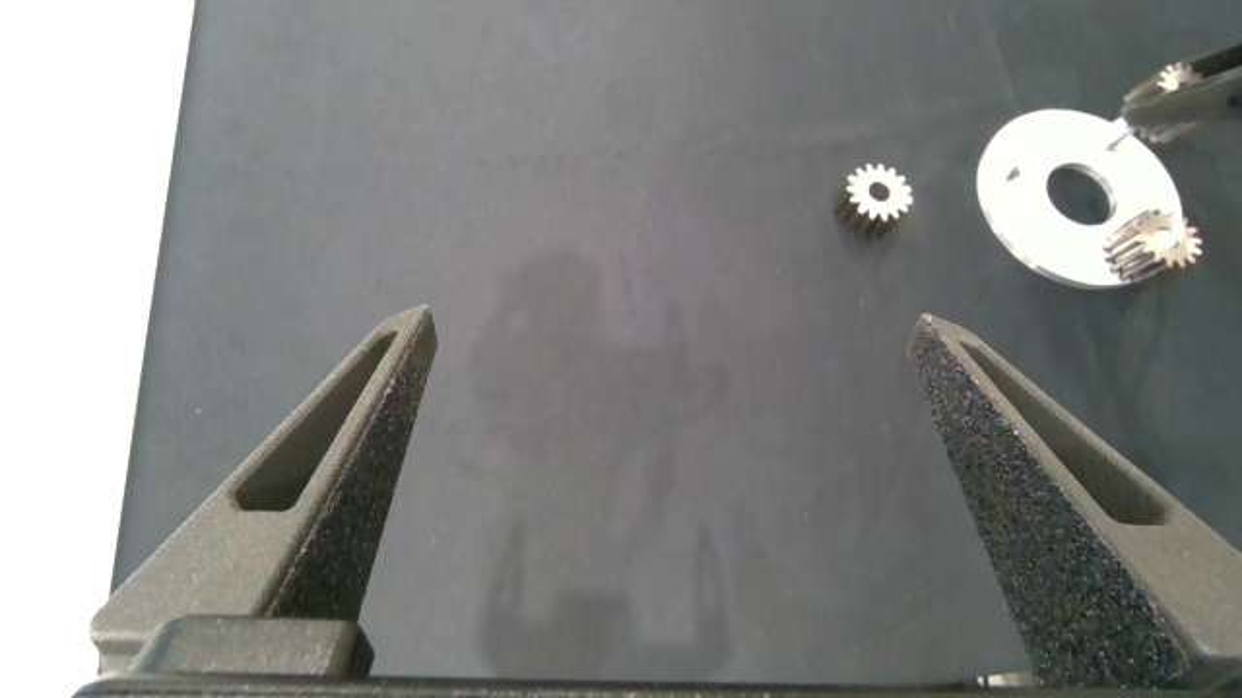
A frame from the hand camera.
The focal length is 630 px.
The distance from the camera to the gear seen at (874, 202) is 40 cm.
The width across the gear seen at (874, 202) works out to 4 cm.
